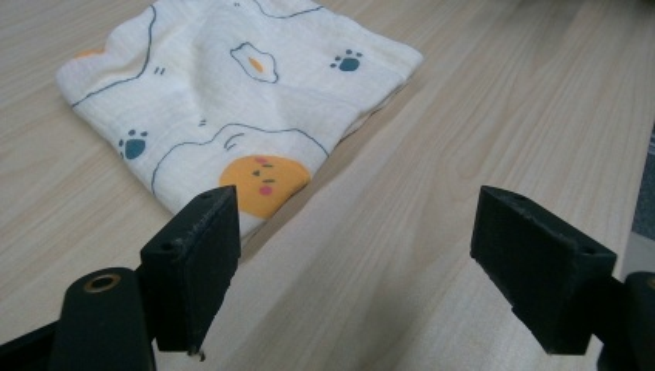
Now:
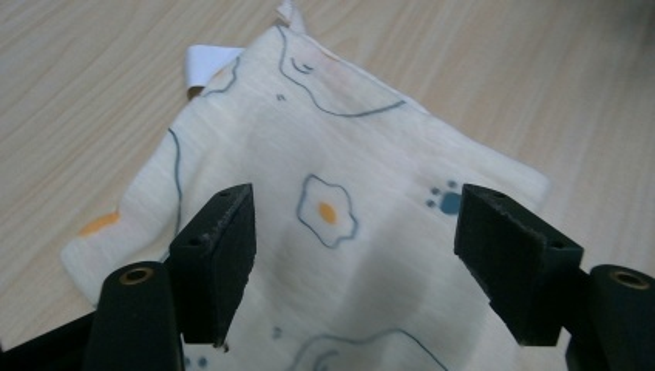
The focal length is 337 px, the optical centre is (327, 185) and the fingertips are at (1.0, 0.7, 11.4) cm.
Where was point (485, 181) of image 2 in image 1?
[375, 54]
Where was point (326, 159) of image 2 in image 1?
[263, 39]
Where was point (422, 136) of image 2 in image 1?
[332, 26]
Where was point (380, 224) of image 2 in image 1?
[294, 76]
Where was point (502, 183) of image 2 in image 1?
[386, 54]
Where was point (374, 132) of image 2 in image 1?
[300, 25]
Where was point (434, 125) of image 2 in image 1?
[341, 19]
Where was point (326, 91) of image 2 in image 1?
[270, 4]
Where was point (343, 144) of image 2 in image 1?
[277, 32]
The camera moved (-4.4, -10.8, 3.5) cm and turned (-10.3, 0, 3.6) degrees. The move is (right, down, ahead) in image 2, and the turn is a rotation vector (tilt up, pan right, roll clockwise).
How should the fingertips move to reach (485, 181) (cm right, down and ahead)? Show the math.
Match in image 1: (375, 54)
Lens distortion: small
Without the rotation = (375, 54) rotated by (10.3, 0, -3.6) degrees = (368, -25)
Disparity in y = -25 - 181 = -206 px
Pixels from centre = -25 - 185 = -210 px
Depth = (focal length * move down - pixels from centre * move ahead) / disparity = (337 * (-10.8) - (-210) * 3.5) / (-206) = (-3639.6 - (-735)) / (-206) = -2904.6 / (-206) = 14.1 cm
Right of the camera = (x - centre x) * depth / focal length = (485 - 327) * 14.1 / 337 = 6.6 cm
Down from the camera = (y - centre y) * depth / focal length = (181 - 185) * 14.1 / 337 = -0.2 cm
From the fingertips = (right, down, depth) - fingertips = (6.6, -0.2, 14.1) - (1.0, 0.7, 11.4) = (5.6, -0.9, 2.7) cm
Would the fingertips close on that exact spot? no
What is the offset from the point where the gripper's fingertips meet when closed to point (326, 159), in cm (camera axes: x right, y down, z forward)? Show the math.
Match in image 1: (263, 39)
Lens distortion: small
Without the rotation = (263, 39) rotated by (10.3, 0, -3.6) degrees = (244, -35)
Disparity in y = -35 - 159 = -194 px
Pixels from centre = -35 - 185 = -220 px
Depth = (focal length * move down - pixels from centre * move ahead) / disparity = (337 * (-10.8) - (-220) * 3.5) / (-194) = (-3639.6 - (-770)) / (-194) = -2869.6 / (-194) = 14.8 cm
Right of the camera = (x - centre x) * depth / focal length = (326 - 327) * 14.8 / 337 = 0.0 cm
Down from the camera = (y - centre y) * depth / focal length = (159 - 185) * 14.8 / 337 = -1.1 cm
From the fingertips = (right, down, depth) - fingertips = (0.0, -1.1, 14.8) - (1.0, 0.7, 11.4) = (-1.0, -1.8, 3.4) cm
Would the fingertips close on that exact spot? no
